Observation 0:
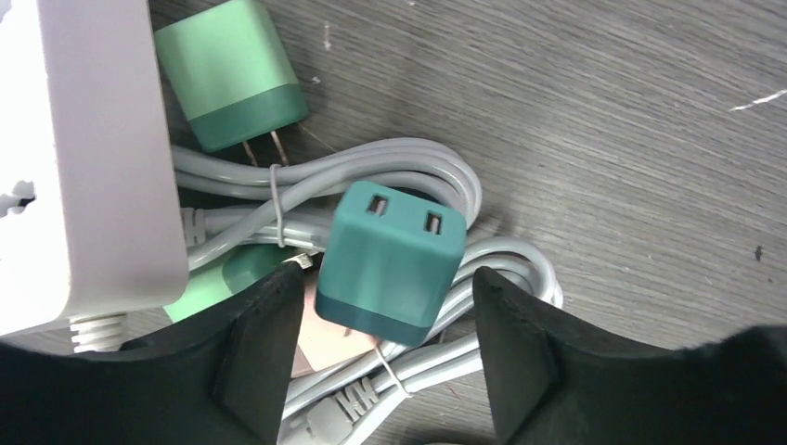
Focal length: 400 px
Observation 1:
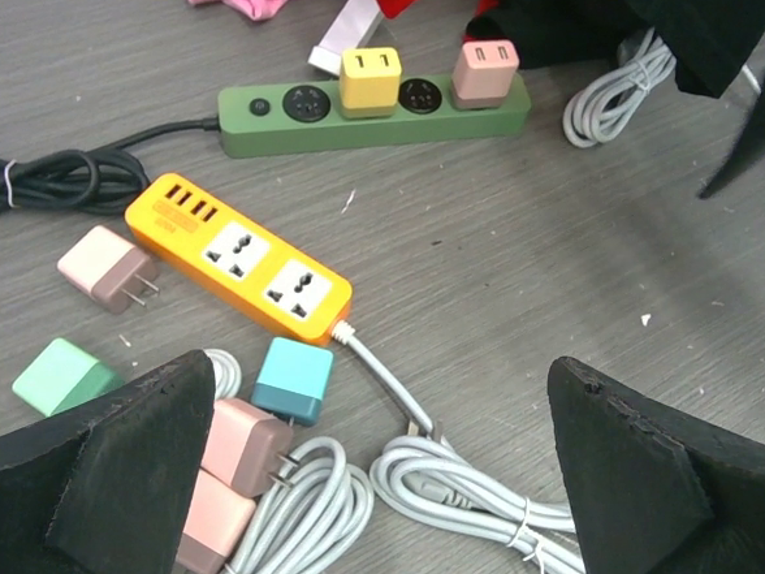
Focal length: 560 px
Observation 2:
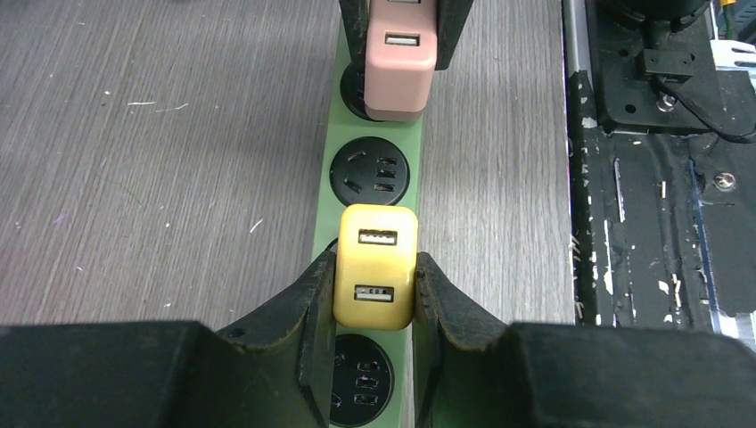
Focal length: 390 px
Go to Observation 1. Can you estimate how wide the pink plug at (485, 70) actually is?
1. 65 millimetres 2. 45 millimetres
2
